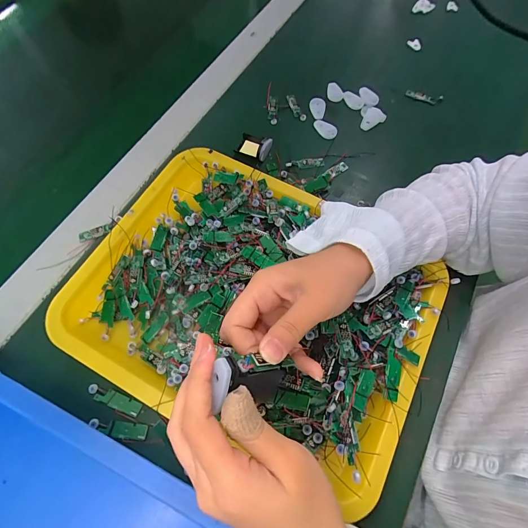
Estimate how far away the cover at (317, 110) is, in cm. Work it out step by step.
Edge pixels: (317, 97), (317, 120)
Actual size ≈ 3.2 cm
Size in the image = 120 - 97 = 23 px
Focal length ≈ 320 px
Distance from the camera = focal length · actual size / size in the image = 320 · 3.2 / 23 = 44.5 cm
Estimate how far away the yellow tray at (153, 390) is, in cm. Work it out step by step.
Edge pixels: (53, 298), (384, 484)
Actual size ≈ 37.5 cm
Size in the image = √((384 - 53)² + (484 - 298)²) = 380 px
Distance from the camera = focal length · actual size / size in the image = 320 · 37.5 / 380 = 31.6 cm
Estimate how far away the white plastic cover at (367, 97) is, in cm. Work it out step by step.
Edge pixels: (359, 89), (377, 104)
Actual size ≈ 3.4 cm
Size in the image = √((377 - 359)² + (104 - 89)²) = 23 px
Distance from the camera = focal length · actual size / size in the image = 320 · 3.4 / 23 = 47.3 cm
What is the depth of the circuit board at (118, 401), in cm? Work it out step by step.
Edge pixels: (96, 393), (139, 413)
Actual size ≈ 4.5 cm
Size in the image = √((139 - 96)² + (413 - 393)²) = 47 px
Distance from the camera = focal length · actual size / size in the image = 320 · 4.5 / 47 = 30.6 cm
